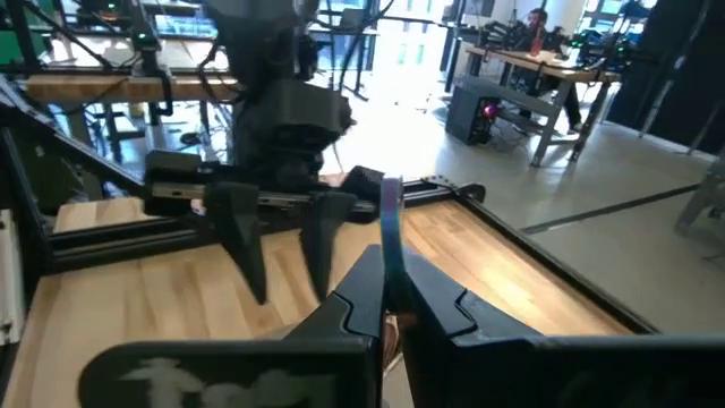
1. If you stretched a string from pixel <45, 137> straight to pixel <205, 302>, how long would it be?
10.5 inches
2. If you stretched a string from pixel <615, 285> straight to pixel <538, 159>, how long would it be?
61.8 inches
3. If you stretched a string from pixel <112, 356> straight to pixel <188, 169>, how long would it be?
8.6 inches
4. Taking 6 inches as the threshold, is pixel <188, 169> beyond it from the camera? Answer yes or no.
Yes
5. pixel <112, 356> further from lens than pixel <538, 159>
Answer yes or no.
No
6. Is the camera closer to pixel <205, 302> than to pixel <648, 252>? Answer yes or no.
Yes
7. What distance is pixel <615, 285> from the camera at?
78.1 inches
